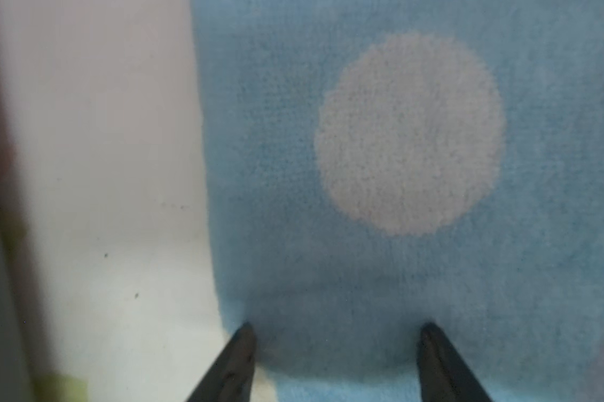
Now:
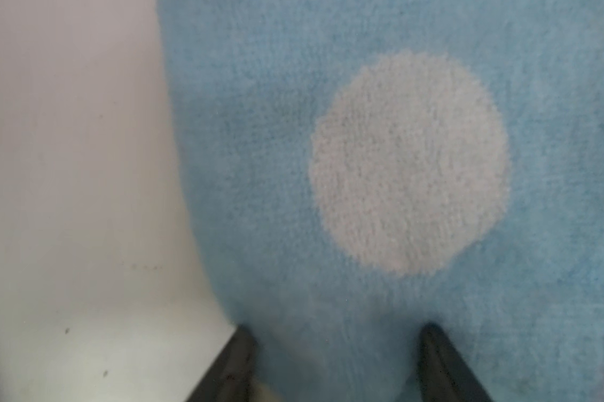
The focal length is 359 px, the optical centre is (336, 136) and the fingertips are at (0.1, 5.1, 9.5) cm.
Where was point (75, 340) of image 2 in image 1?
[112, 264]
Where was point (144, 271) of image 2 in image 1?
[172, 209]
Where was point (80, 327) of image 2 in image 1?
[117, 253]
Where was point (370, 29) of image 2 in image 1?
[380, 9]
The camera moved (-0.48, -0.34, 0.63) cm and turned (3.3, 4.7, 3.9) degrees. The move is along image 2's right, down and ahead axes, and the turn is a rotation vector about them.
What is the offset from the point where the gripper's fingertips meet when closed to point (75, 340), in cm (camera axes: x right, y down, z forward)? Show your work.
In image 1: (112, 264)
Lens distortion: small, but non-square pixels can throw off triangulation
Depth ≈ 9.8 cm
Right of the camera ≈ -7.1 cm
Down from the camera ≈ 5.2 cm
From the fingertips = (right, down, depth) - fingertips = (-7.1, 5.2, 9.8) - (0.1, 5.1, 9.5) = (-7.2, 0.1, 0.3) cm
Between the fingers? no
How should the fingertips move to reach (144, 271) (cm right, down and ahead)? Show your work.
In image 1: (172, 209)
Lens distortion: small, but non-square pixels can throw off triangulation
Depth ≈ 9.6 cm
Right of the camera ≈ -5.1 cm
Down from the camera ≈ 3.3 cm
From the fingertips = (right, down, depth) - fingertips = (-5.1, 3.3, 9.6) - (0.1, 5.1, 9.5) = (-5.2, -1.8, 0.1) cm
Between the fingers? no
